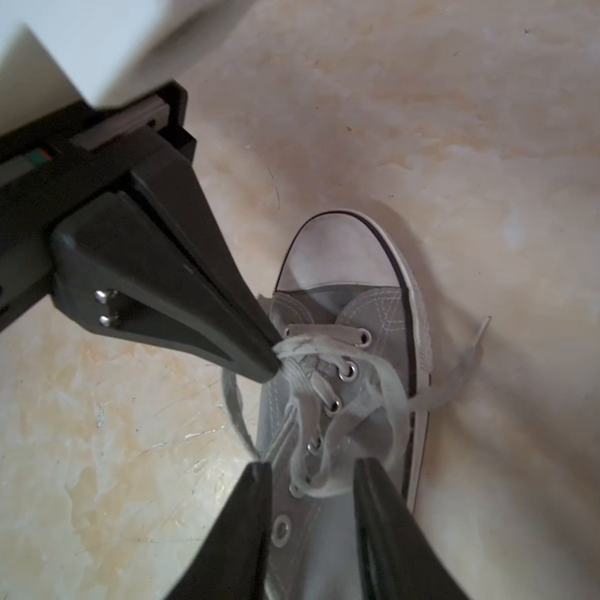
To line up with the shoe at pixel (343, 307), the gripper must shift right.
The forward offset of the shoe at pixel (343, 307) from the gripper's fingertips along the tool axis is nine centimetres.
